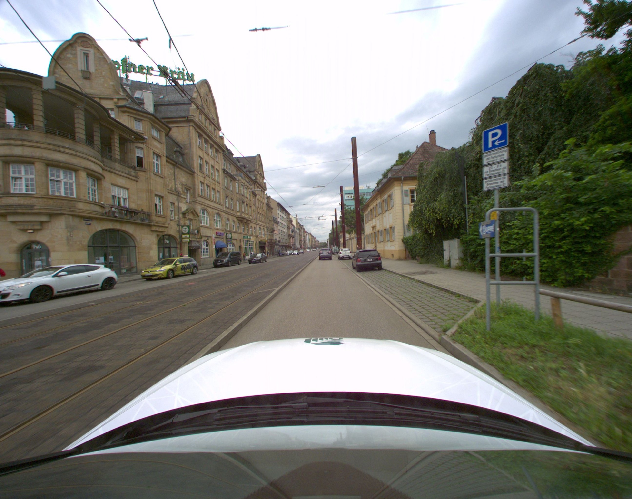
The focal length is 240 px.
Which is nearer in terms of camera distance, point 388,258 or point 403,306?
point 403,306

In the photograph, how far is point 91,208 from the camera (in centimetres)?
1629

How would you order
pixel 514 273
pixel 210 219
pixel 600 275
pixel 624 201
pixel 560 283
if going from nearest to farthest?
pixel 624 201
pixel 600 275
pixel 560 283
pixel 514 273
pixel 210 219

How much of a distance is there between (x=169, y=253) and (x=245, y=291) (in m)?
22.1

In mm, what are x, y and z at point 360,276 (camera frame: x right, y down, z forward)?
(2122, 1490, 12347)

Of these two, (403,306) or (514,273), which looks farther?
(514,273)

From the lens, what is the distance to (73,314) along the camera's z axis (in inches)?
239

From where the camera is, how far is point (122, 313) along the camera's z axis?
19.6 feet

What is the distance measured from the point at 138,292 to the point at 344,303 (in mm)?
8482

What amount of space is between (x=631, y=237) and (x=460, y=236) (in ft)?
19.7

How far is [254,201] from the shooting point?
57785 mm

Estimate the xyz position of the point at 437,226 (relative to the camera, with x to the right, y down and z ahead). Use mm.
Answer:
(6453, -1183, 13017)

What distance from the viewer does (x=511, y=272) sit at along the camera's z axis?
8.58 m

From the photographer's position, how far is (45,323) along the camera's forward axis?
536cm

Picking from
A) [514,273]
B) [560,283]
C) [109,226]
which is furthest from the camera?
[109,226]

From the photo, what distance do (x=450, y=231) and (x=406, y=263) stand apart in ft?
14.8

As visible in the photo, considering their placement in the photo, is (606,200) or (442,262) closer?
(606,200)

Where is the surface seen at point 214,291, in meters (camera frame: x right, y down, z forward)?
(-3.96, 1.59, 8.87)

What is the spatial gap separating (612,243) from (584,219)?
0.75 metres

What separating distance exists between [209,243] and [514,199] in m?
34.5

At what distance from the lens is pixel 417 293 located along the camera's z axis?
7.18 meters

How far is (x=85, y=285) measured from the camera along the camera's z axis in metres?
10.8

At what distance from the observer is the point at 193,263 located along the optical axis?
18745mm
